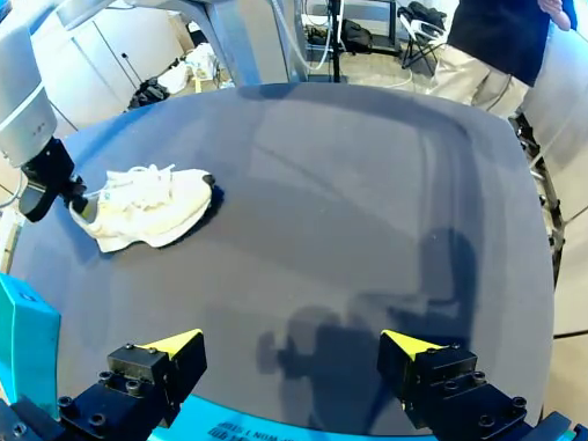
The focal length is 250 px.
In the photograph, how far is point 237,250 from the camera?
1.145 ft

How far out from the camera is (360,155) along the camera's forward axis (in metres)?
0.39

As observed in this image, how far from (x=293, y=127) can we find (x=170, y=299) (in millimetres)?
369

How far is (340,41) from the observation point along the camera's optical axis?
5.996ft

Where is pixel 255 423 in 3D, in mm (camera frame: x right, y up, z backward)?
(-48, -246, -221)

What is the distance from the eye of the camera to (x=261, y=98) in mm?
503

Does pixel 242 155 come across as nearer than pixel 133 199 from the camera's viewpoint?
No

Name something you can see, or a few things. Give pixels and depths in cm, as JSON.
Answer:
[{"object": "sneaker", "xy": [151, 204], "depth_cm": 32.2}]

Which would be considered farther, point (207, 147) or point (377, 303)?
point (207, 147)

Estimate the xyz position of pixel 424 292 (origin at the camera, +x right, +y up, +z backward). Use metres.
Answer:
(0.175, -0.093, -0.285)

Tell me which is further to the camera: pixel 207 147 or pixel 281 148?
pixel 207 147

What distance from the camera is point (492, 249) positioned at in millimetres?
290

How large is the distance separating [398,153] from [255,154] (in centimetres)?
25.3

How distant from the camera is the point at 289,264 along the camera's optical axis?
329mm

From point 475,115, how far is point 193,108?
0.68 metres

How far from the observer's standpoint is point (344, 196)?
0.36 meters

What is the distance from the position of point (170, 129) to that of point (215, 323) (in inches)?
18.31

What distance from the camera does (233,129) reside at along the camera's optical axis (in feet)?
1.54
